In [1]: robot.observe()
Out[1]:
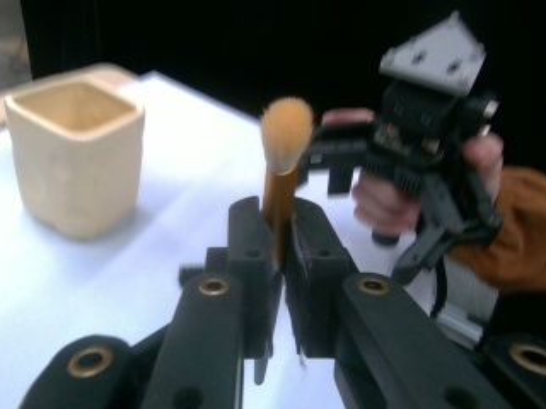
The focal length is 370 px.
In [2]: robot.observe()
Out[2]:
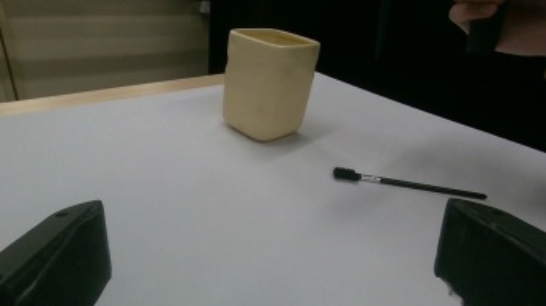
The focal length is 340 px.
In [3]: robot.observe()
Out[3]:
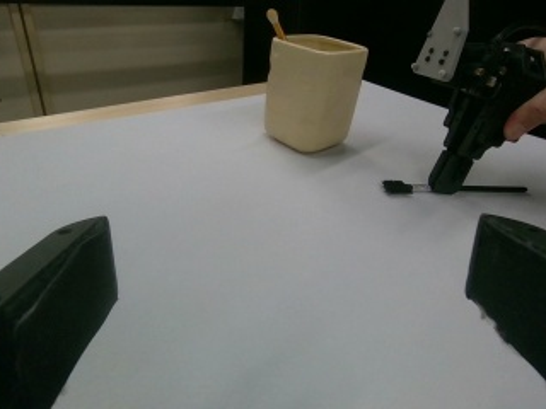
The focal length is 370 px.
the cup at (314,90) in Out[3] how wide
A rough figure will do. 0.10 m
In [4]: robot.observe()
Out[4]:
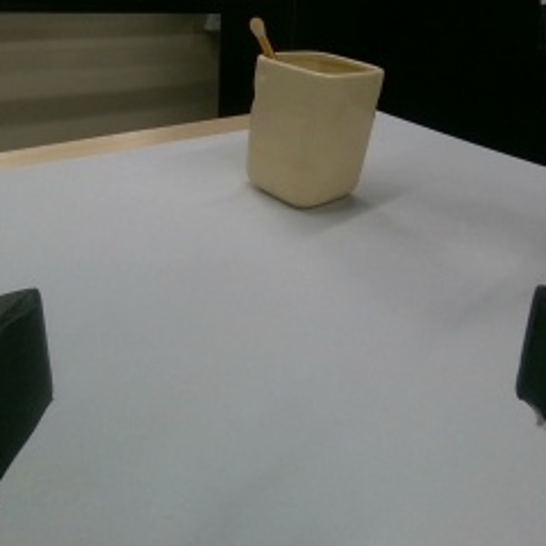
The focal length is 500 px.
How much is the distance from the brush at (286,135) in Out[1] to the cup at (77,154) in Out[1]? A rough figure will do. 0.23 m
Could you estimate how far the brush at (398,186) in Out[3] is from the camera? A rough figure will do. 0.37 m
